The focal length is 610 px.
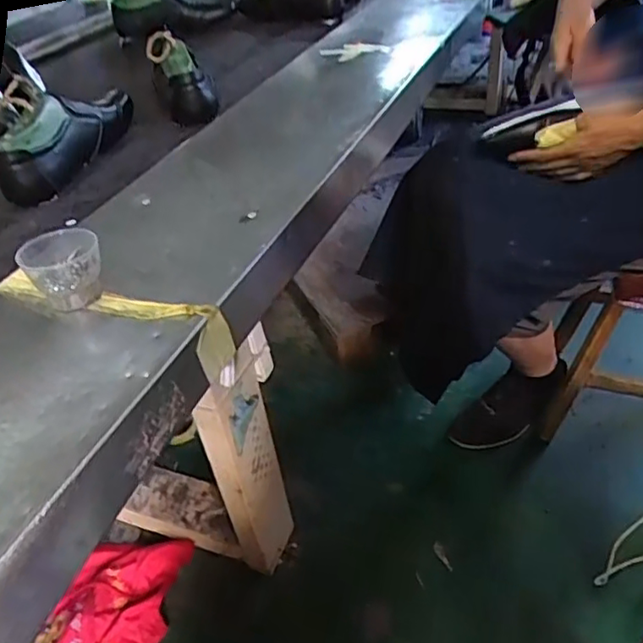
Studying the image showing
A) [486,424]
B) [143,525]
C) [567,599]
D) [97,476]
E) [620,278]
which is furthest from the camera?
[486,424]

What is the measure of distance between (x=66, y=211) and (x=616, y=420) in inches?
41.37

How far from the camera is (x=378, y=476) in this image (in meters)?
1.180

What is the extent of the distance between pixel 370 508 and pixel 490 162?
64.0 centimetres

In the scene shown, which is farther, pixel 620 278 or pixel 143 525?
pixel 143 525

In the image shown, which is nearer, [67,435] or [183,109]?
[67,435]

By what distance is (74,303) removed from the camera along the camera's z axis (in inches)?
20.08

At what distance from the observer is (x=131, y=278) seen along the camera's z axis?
1.830 ft

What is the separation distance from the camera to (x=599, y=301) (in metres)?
1.279

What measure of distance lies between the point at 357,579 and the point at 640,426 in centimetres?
62.5

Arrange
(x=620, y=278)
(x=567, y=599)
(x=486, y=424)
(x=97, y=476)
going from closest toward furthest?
(x=97, y=476), (x=620, y=278), (x=567, y=599), (x=486, y=424)

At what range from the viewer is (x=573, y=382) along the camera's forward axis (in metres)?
1.111

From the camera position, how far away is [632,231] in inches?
32.87

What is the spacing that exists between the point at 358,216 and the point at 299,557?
100.0 cm

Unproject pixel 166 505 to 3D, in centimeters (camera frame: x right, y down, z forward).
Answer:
(-27.4, 32.4, 106.8)

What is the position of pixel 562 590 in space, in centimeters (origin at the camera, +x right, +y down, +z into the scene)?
(39.1, 43.8, 98.4)

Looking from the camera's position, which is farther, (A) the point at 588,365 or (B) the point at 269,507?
(A) the point at 588,365

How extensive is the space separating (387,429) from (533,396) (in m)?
0.301

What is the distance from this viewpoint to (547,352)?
3.457ft

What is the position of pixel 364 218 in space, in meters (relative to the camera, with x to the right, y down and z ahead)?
(0.124, -0.297, 1.752)

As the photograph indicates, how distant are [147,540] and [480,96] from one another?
7.019ft

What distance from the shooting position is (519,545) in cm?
105.0

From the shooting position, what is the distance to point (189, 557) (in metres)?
1.049
